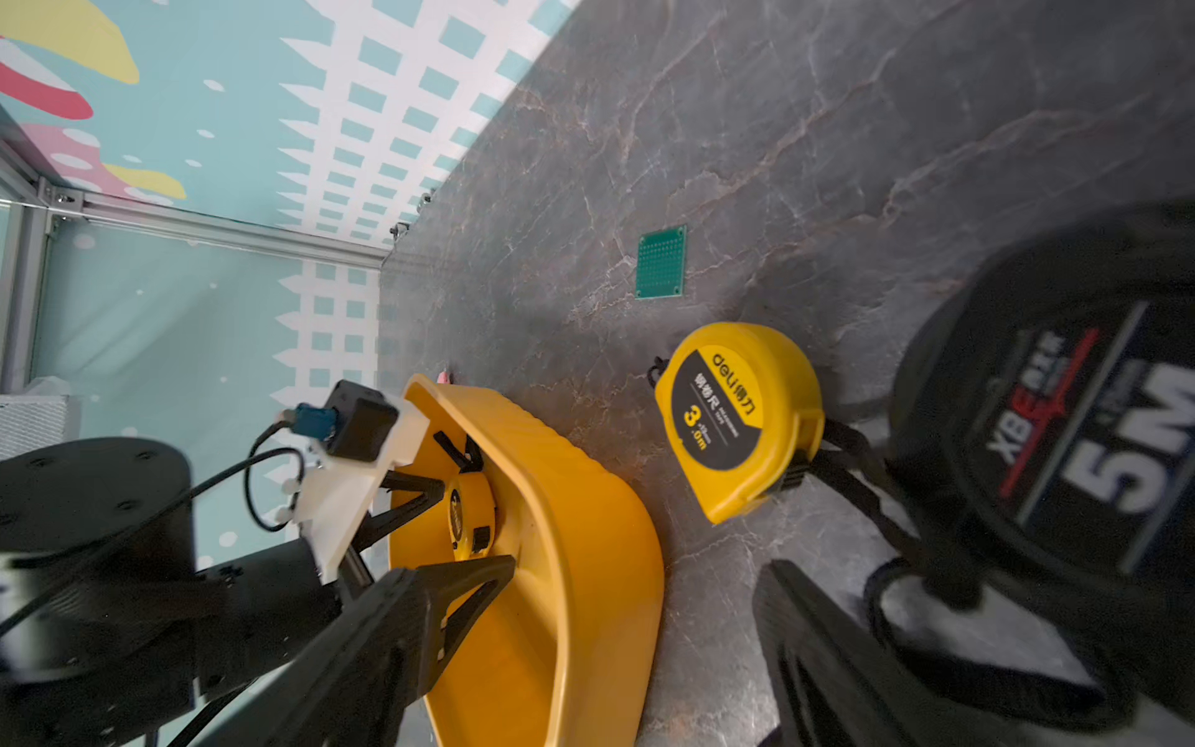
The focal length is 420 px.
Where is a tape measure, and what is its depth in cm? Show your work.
Location: (736, 385)
Opposite edges: (671, 446), (815, 375)
Apparent size = √((815 − 671)² + (446 − 375)²) = 161 px
Real size ≈ 5.5 cm
Depth = focal length × real size ÷ apparent size = 420 × 5.5 ÷ 161 = 14.3 cm
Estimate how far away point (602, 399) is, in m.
0.233
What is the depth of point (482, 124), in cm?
44.9
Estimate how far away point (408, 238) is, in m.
0.598
